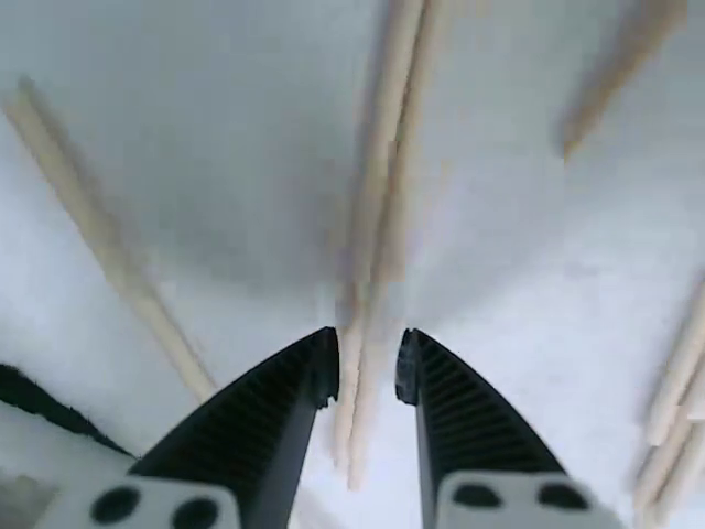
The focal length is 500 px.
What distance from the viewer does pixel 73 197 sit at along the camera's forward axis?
146 mm

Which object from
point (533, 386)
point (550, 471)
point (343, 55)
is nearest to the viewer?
point (550, 471)

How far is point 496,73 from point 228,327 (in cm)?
11.2

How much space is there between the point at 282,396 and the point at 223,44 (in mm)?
84

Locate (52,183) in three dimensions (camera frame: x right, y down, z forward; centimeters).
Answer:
(-9.0, -2.4, 14.4)

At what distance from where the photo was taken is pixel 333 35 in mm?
116

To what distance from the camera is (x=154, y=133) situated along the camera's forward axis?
0.438ft

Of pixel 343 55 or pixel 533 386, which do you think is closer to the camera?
pixel 343 55

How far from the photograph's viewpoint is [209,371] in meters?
0.177

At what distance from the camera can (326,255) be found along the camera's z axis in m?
0.148

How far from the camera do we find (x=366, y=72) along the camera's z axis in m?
0.120

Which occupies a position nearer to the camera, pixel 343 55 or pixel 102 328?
pixel 343 55

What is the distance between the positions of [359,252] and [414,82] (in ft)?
0.164

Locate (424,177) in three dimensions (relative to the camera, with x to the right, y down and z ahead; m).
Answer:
(0.016, -0.023, 0.131)

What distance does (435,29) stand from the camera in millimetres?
114

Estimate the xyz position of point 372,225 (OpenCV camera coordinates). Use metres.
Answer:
(0.003, -0.011, 0.141)

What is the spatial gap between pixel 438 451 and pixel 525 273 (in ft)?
0.228

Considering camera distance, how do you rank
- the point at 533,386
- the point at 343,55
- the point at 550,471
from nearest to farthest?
the point at 550,471 < the point at 343,55 < the point at 533,386

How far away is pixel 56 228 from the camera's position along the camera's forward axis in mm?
152

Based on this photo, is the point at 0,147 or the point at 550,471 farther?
the point at 0,147

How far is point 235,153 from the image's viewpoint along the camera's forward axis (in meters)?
0.134

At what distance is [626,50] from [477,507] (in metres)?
0.103

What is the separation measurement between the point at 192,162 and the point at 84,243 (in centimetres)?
4.8
